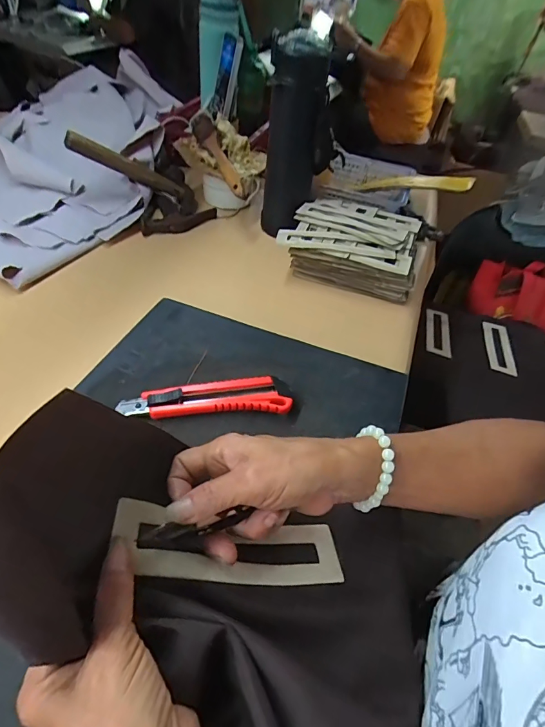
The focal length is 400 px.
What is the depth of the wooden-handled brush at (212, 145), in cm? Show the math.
Opposite edges: (199, 111), (241, 198)
Physical size across the line of sight ≈ 14.9 cm
Size in the image = sqrt((241 - 199)^2 + (198 - 111)^2) = 97 px
Distance from the camera = focal length * physical size / size in the image = 400 * 14.9 / 97 = 61.4 cm
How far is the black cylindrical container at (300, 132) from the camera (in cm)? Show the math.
Opposite edges: (303, 28), (290, 228)
Physical size across the line of sight ≈ 27.8 cm
Size in the image = sqrt((303 - 290)^2 + (228 - 28)^2) = 200 px
Distance from the camera = focal length * physical size / size in the image = 400 * 27.8 / 200 = 55.6 cm
